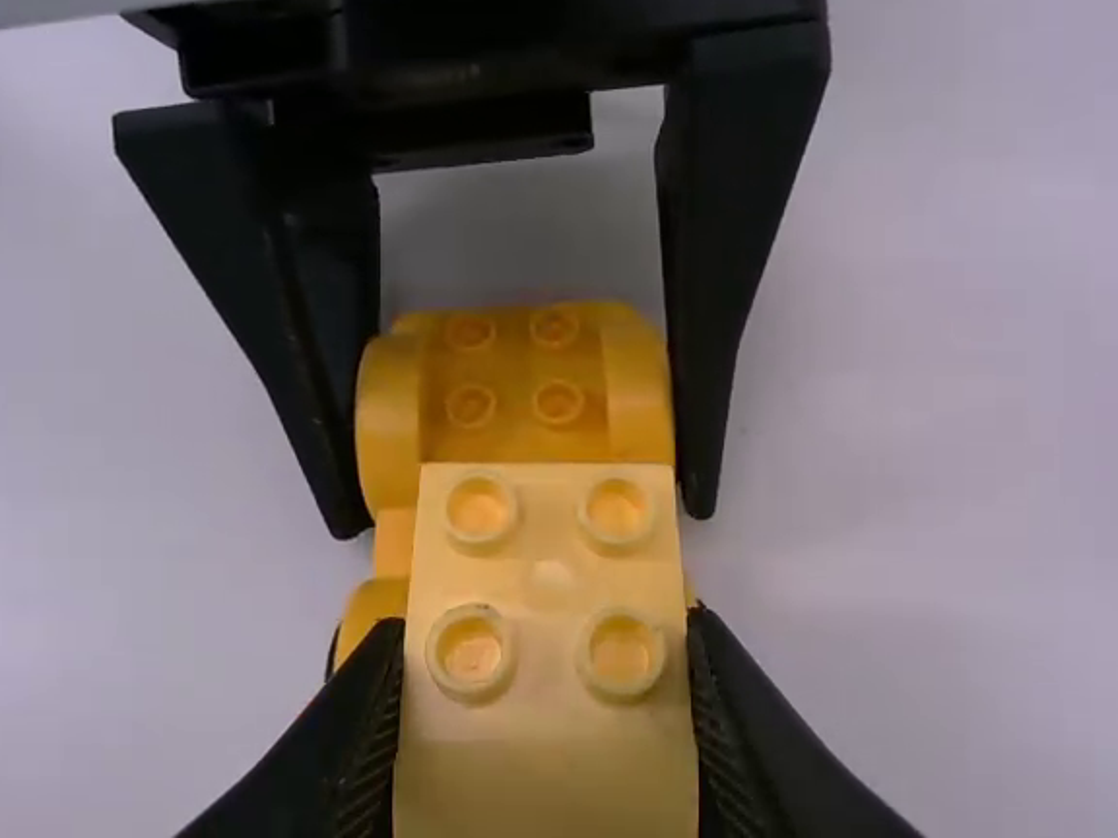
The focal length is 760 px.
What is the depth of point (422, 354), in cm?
13.1
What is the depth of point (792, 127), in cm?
10.4
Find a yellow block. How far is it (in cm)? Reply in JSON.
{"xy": [546, 701], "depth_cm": 8.1}
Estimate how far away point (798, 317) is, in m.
0.17
